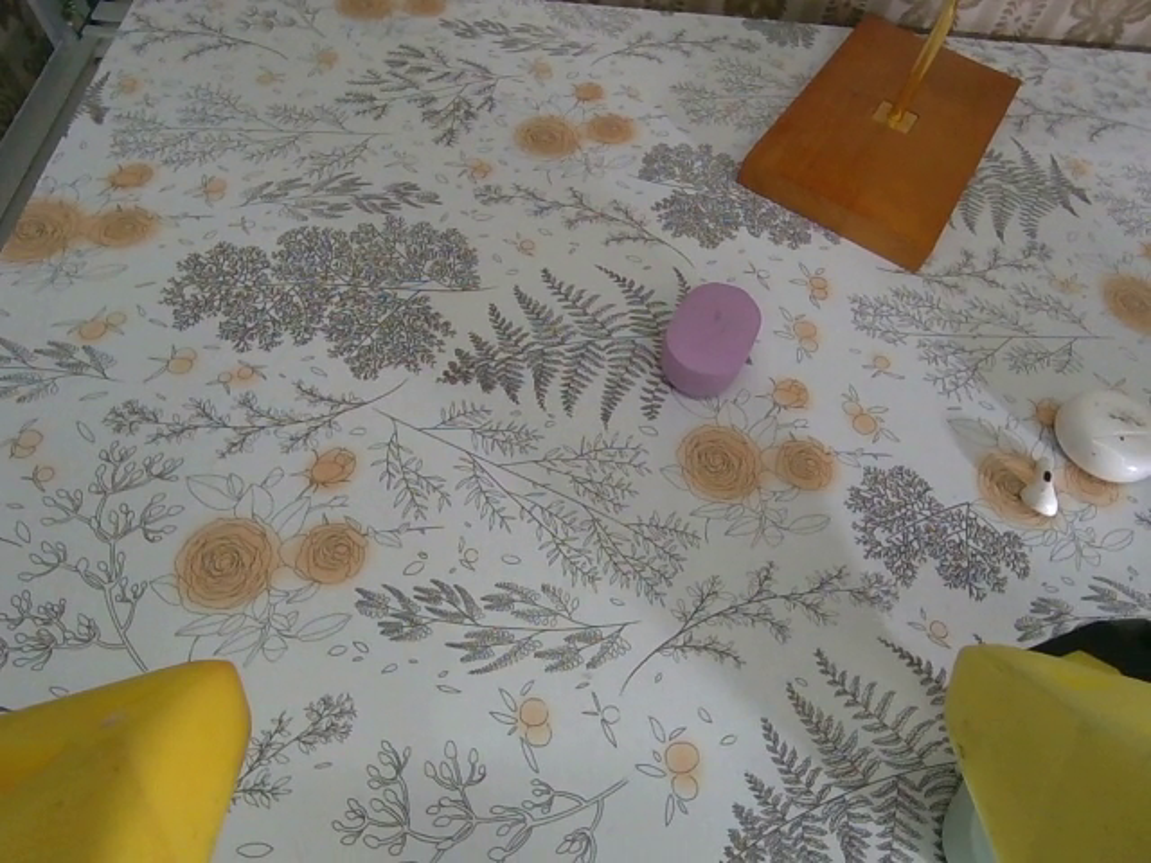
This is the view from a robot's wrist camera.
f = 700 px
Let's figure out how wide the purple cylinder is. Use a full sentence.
The width across the purple cylinder works out to 4.1 cm.
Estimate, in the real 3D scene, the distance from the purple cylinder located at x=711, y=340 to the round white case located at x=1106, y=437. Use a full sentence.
The purple cylinder and the round white case sit about 19.7 cm from each other.
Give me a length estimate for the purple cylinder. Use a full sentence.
In real life, the purple cylinder is about 6.1 cm long.
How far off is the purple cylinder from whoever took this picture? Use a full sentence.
The camera sees the purple cylinder at a depth of 33.1 cm.
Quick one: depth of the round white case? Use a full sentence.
The z-distance from the camera to the round white case is 33.3 cm.
